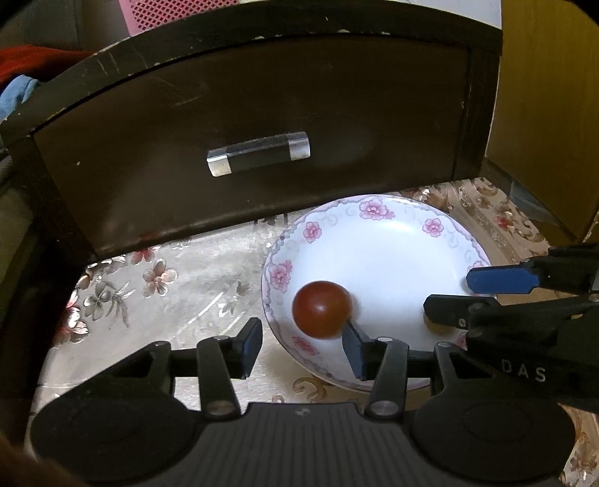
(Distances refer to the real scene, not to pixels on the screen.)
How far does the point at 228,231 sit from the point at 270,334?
0.123 metres

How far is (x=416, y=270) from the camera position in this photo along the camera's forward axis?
22.3 cm

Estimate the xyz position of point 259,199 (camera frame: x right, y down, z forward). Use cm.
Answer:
(-4.2, -5.9, 27.3)

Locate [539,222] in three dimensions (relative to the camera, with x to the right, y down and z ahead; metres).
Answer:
(0.667, -0.102, 0.563)

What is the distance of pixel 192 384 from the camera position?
18.3cm

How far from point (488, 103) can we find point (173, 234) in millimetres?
381

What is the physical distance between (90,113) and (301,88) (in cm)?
18.9

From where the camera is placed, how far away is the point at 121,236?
264 millimetres

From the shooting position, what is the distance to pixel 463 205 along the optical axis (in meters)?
0.277

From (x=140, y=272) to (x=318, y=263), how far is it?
0.184 metres

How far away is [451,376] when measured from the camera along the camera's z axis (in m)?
0.069

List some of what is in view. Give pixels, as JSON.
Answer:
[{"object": "tan fruit", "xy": [436, 329]}]

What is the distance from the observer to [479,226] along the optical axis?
0.254 meters

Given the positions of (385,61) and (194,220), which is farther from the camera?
(194,220)

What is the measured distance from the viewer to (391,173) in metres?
0.277

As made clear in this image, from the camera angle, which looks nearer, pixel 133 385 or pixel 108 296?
pixel 133 385

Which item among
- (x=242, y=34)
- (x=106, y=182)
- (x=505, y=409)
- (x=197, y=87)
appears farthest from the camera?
(x=106, y=182)

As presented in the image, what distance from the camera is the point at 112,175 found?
21.4cm
